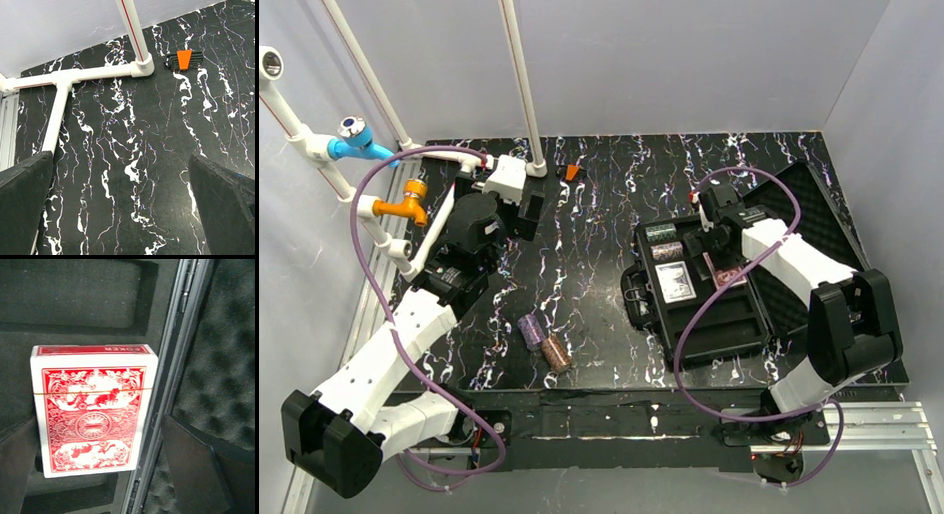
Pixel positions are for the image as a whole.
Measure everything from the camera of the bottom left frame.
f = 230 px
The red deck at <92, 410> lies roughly 13 millimeters from the fingertips.
